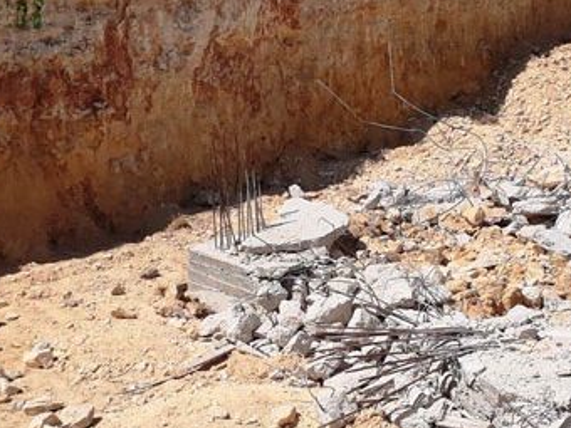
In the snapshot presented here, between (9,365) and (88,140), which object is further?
(88,140)

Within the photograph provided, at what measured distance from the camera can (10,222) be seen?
10303 millimetres

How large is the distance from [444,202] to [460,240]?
3.06ft

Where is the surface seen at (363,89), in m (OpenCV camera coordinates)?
(0.95, -1.51, 13.04)

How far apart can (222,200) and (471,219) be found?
2.53 meters

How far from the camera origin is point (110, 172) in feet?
36.2

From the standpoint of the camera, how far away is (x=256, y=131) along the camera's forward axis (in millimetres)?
12124

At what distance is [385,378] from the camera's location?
7.68 metres

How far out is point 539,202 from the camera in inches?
413

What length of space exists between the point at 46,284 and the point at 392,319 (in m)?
3.32

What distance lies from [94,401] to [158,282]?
81.1 inches

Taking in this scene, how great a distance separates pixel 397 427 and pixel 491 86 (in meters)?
7.86

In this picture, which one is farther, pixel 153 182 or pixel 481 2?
pixel 481 2

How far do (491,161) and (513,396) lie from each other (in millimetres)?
6106

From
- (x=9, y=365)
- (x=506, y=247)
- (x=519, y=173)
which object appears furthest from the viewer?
(x=519, y=173)

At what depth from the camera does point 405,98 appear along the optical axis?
530 inches

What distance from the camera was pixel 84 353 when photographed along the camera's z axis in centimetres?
850

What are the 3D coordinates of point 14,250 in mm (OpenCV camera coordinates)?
(-2546, 353, 10250)

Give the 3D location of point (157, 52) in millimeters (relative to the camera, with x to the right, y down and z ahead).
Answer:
(-1301, -1639, 11088)

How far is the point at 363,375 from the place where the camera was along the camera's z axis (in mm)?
7759

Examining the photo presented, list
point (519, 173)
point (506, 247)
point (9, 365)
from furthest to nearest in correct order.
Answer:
point (519, 173) > point (506, 247) > point (9, 365)

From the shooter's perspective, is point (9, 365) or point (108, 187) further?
point (108, 187)

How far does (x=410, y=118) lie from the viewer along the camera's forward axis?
1346 centimetres
